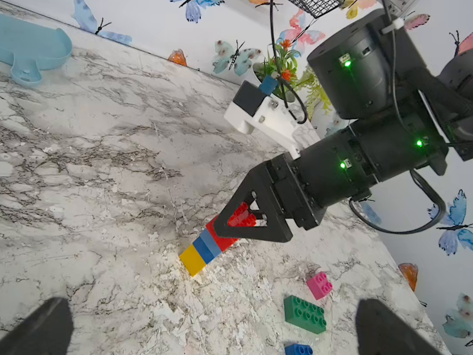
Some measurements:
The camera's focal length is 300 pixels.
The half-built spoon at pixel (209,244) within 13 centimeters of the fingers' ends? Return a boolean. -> False
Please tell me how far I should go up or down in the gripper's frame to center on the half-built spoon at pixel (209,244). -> 18.3 centimeters down
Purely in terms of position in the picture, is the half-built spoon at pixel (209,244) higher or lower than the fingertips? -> Higher
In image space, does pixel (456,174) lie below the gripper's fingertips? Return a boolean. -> False
